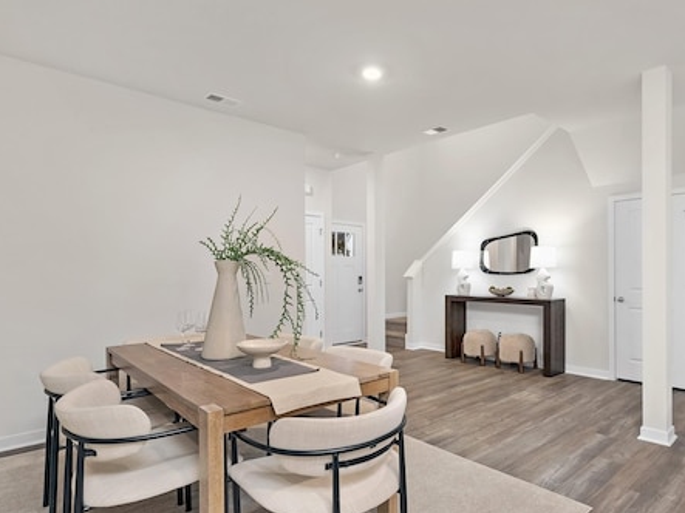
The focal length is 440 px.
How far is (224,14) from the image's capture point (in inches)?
103

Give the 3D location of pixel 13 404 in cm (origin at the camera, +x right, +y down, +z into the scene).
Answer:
(-216, 100, 323)

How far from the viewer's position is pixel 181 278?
389cm

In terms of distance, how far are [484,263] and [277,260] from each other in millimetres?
4084

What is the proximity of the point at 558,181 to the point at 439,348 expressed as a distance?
2.87 meters

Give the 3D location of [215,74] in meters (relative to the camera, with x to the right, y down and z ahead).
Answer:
(-0.88, -1.29, 3.40)

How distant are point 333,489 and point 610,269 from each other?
4242 mm

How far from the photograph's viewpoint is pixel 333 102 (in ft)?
12.6

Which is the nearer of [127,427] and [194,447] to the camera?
[127,427]

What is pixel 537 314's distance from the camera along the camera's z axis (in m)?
5.10

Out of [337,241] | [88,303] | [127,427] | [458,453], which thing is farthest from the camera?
[337,241]

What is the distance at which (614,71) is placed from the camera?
9.67 feet

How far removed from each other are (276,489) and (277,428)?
30 cm

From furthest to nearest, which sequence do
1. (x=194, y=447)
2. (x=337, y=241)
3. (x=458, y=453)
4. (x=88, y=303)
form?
(x=337, y=241), (x=88, y=303), (x=458, y=453), (x=194, y=447)

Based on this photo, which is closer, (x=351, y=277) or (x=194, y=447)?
(x=194, y=447)

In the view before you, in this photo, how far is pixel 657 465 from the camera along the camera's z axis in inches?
94.2

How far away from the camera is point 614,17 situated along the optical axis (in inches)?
92.3

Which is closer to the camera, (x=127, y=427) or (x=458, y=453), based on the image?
(x=127, y=427)

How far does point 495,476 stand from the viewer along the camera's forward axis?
7.82 feet

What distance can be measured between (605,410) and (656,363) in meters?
0.89

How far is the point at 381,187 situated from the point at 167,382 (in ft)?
13.5

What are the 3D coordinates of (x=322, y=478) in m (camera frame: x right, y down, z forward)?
(-0.07, 0.81, 1.60)

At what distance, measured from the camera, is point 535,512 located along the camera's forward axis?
2.00m
